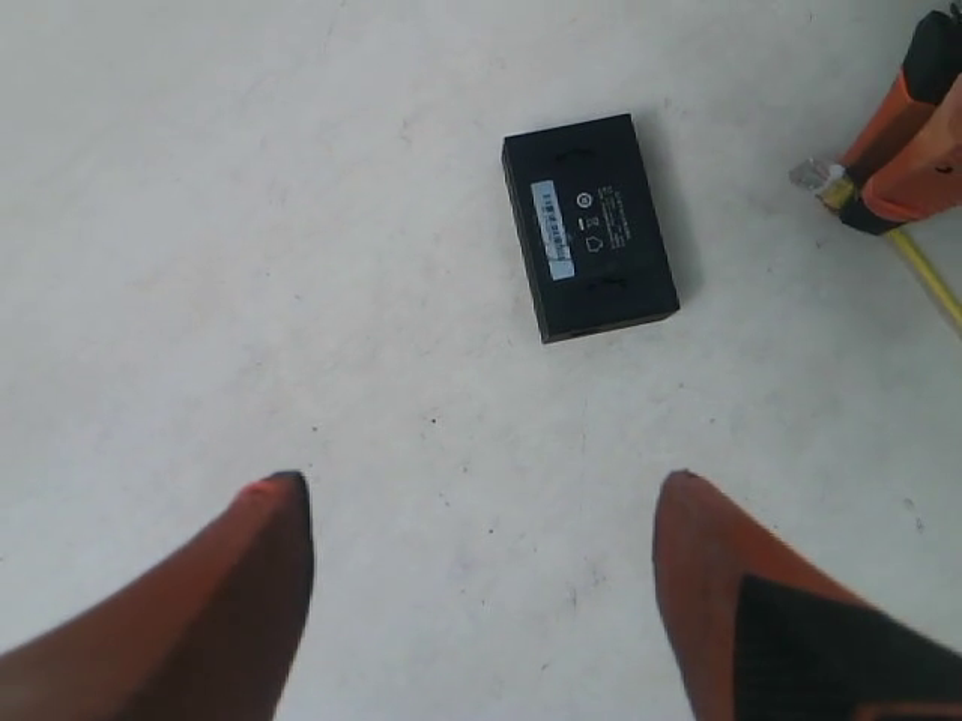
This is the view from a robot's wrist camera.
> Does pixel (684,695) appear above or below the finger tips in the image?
Below
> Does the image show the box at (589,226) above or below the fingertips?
Above
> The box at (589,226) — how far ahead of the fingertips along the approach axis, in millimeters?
Approximately 184 millimeters
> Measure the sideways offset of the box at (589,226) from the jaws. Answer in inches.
Right: 1.6 inches
